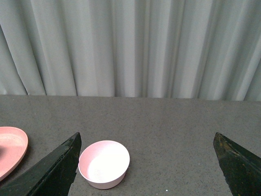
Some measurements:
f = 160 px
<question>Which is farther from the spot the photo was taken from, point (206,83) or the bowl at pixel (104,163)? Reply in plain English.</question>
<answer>Seen from the camera, of point (206,83) and the bowl at pixel (104,163) the further one is point (206,83).</answer>
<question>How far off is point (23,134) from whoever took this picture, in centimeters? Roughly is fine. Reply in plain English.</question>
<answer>From the viewpoint of this photo, point (23,134) is 49 cm away.</answer>
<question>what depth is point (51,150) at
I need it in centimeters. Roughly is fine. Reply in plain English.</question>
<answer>Measured from the camera, point (51,150) is 47 cm away.</answer>
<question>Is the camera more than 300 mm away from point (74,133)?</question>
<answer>Yes</answer>
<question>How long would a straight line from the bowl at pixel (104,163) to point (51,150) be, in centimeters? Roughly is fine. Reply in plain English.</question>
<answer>The distance separating the bowl at pixel (104,163) and point (51,150) is roughly 17 cm.</answer>
